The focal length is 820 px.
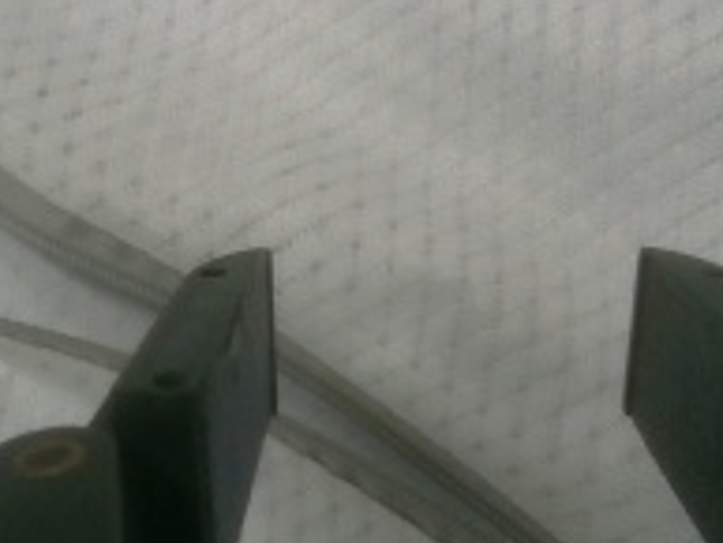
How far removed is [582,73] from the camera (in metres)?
0.15

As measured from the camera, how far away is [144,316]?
0.15m

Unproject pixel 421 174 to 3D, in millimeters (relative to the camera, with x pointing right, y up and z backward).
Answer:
(11, 18, -150)

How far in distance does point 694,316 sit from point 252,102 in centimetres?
9.7

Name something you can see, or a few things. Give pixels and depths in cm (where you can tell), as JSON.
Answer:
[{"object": "mesh", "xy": [526, 88]}, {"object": "zipper tape", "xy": [31, 211], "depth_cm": 16.1}]

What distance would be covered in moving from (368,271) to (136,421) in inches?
3.16

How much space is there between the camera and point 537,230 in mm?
147

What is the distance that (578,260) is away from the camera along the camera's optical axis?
0.14 m

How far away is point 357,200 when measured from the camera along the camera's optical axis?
151 millimetres

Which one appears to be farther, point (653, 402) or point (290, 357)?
point (290, 357)

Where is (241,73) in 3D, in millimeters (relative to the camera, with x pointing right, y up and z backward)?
(-23, 38, -157)

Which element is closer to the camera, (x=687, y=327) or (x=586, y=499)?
(x=687, y=327)

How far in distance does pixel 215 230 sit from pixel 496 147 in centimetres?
5.4

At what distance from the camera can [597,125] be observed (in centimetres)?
14.6

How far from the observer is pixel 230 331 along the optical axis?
84 millimetres

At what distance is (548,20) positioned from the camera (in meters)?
0.15

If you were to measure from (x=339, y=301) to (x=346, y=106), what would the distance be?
0.04 meters
